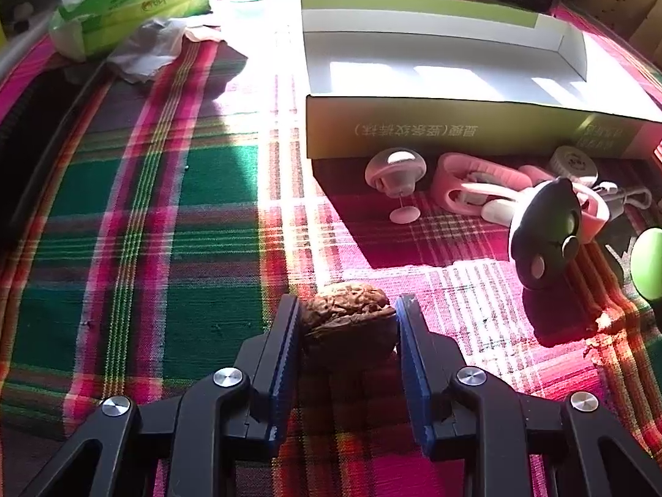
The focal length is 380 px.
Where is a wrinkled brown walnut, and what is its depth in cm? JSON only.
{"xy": [348, 326], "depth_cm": 10.1}
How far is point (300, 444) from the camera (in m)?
0.099
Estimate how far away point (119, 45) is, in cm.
22.7
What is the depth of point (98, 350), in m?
0.110
